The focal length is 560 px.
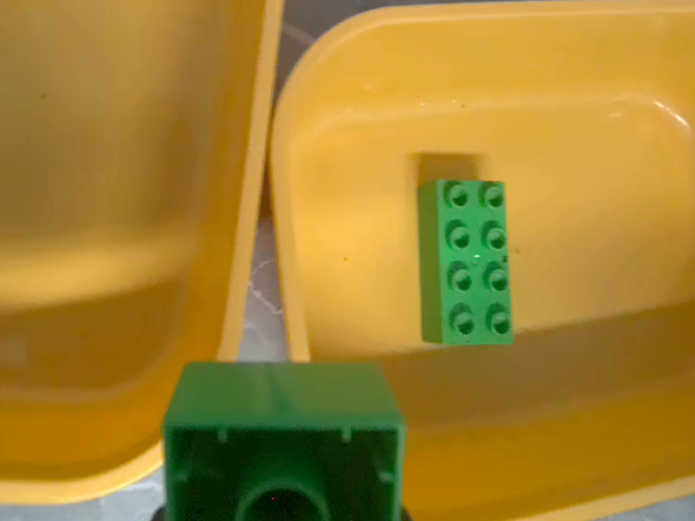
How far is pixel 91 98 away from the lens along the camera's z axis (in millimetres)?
209

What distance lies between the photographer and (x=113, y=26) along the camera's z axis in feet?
0.699

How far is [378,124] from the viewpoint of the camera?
24.5 cm

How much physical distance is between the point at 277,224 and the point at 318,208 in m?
0.069

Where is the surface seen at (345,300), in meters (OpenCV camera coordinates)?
(-0.003, 0.015, 0.237)

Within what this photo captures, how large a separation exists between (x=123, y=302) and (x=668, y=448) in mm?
214

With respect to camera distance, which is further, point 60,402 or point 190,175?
point 190,175

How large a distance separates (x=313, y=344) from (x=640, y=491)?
0.122 meters

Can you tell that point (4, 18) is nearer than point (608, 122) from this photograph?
Yes

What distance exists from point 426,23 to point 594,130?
0.131 m

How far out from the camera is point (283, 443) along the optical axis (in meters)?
0.074

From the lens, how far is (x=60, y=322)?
20.2 cm

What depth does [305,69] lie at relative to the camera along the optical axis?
6.75 inches

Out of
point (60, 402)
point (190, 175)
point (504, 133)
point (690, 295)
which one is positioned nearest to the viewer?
point (60, 402)

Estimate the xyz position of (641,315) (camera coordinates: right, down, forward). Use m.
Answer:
(0.137, 0.023, 0.281)

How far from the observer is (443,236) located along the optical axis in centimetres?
23.1

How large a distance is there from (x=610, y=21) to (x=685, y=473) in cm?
15.3

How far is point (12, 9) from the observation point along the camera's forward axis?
0.660 feet

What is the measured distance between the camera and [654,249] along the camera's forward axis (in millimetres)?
286

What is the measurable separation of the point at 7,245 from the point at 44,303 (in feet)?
0.082

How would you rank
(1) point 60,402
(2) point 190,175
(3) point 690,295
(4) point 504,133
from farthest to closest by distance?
(3) point 690,295
(4) point 504,133
(2) point 190,175
(1) point 60,402

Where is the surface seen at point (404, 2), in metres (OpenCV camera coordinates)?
(0.025, -0.114, 0.257)

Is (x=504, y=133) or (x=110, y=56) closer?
(x=110, y=56)
